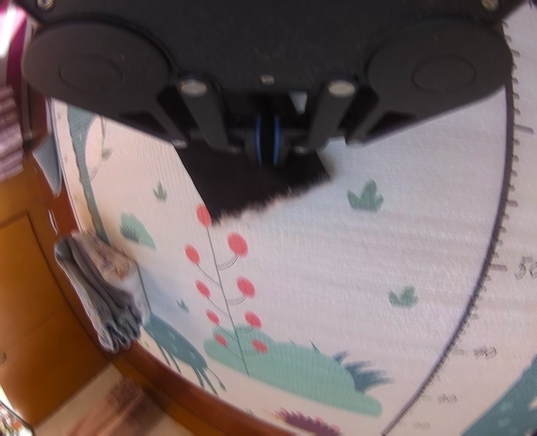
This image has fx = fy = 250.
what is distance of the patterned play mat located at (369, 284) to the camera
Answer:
Looks like 0.192 m.
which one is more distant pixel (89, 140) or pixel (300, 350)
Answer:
Pixel (89, 140) is further away.
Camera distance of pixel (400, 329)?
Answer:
Depth: 0.192 m.
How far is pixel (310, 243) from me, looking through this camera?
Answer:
Pixel (310, 243) sits about 0.205 m away.
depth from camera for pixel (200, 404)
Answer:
It's roughly 0.712 m from the lens.
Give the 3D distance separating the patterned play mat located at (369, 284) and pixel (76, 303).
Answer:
approx 1.512 m
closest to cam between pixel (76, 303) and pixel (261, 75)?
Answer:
Pixel (261, 75) is closer.
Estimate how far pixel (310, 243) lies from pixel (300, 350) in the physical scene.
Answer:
That's roughly 0.153 m.
